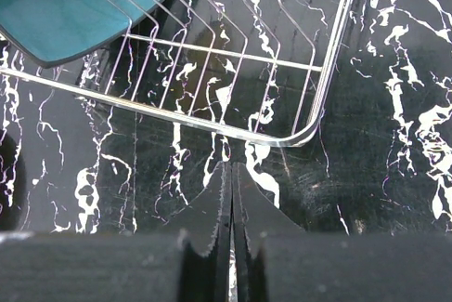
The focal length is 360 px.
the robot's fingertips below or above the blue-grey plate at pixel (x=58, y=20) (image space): below
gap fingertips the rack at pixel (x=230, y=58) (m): 0.209
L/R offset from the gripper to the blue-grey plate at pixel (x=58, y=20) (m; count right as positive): -0.144
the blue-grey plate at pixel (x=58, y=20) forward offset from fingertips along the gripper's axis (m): 0.175
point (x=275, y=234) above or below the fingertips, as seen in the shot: below
